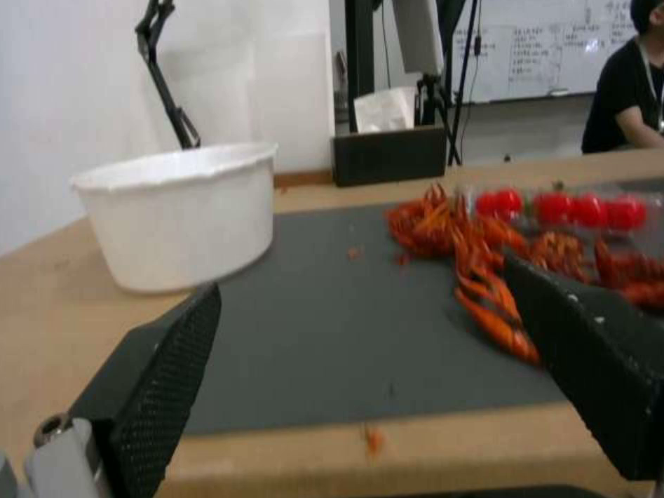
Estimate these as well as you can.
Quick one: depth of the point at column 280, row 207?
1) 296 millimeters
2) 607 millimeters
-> 2) 607 millimeters
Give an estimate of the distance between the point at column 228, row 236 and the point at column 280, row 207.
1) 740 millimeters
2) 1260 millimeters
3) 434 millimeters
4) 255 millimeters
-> 4) 255 millimeters
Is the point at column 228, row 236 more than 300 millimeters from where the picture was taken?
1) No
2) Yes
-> 2) Yes
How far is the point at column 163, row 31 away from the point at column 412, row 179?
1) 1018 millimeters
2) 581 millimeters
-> 2) 581 millimeters
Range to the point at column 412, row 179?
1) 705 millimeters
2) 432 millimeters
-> 1) 705 millimeters
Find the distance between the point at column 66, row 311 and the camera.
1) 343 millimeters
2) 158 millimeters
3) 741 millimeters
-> 1) 343 millimeters
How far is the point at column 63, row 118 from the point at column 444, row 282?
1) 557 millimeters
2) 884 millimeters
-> 2) 884 millimeters
